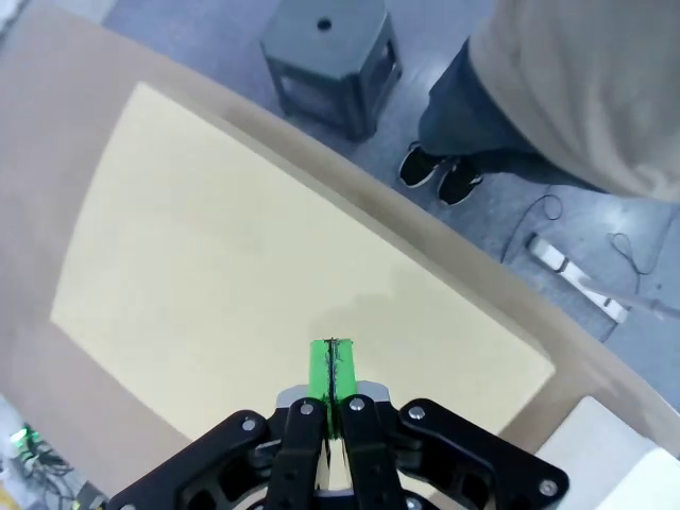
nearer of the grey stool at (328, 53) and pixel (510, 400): Pixel (510, 400).
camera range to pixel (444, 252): 13.5 inches.
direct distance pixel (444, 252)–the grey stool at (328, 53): 27.2 inches.
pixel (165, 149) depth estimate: 8.8 inches.
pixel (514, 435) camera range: 14.1 inches.
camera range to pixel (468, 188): 45.7 inches.
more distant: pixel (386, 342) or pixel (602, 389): Pixel (602, 389).
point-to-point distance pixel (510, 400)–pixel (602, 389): 8.7 inches.
